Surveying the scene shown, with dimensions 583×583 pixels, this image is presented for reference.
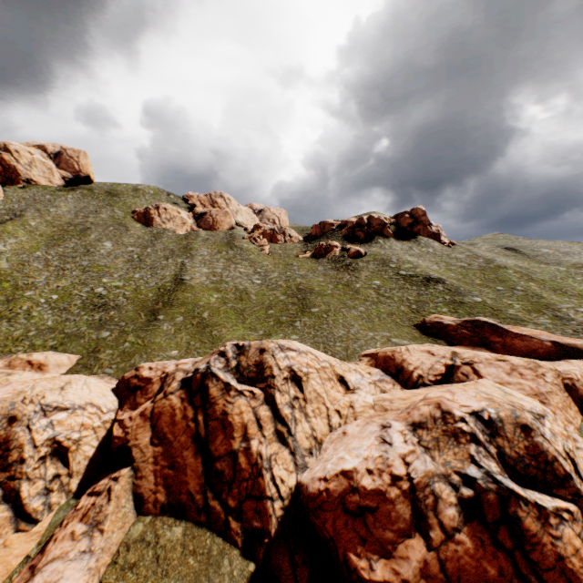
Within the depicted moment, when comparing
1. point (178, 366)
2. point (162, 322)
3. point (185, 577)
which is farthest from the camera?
point (162, 322)

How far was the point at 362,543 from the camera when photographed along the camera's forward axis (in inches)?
550

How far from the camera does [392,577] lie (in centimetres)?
1295

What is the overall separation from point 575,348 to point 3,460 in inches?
1824

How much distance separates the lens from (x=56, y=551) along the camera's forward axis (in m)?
14.8

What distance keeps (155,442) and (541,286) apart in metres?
54.8

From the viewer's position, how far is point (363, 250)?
5988 cm

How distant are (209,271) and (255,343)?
32.2m

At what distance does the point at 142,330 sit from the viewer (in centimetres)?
3641

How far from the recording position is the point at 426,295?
1745 inches

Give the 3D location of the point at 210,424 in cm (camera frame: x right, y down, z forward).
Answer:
(-525, 869, 1898)

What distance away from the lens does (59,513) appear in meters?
17.7

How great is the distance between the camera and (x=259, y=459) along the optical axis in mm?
17406

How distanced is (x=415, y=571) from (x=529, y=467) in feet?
27.3

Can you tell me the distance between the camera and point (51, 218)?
6456 cm

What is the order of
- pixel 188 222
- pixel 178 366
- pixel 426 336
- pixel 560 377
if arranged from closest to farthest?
pixel 178 366, pixel 560 377, pixel 426 336, pixel 188 222

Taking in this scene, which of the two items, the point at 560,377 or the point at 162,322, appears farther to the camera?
the point at 162,322

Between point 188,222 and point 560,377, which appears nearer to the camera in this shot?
point 560,377

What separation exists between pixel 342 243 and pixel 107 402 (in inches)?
2128

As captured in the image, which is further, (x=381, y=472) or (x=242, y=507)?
(x=242, y=507)

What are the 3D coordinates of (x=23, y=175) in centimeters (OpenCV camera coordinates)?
(-6810, -2948, 7400)

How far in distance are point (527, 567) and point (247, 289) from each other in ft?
137

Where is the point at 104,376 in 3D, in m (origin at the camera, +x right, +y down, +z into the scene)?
(-18.48, 8.41, 28.78)
